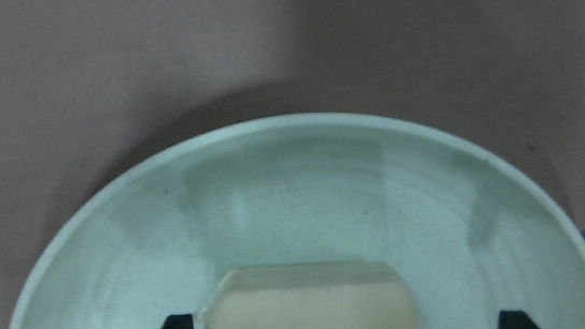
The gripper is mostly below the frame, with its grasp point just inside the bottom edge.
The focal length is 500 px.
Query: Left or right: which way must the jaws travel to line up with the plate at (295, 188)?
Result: Left.
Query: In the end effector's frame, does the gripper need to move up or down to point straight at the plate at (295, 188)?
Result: Up.
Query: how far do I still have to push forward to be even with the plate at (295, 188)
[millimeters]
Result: Roughly 8 millimeters.
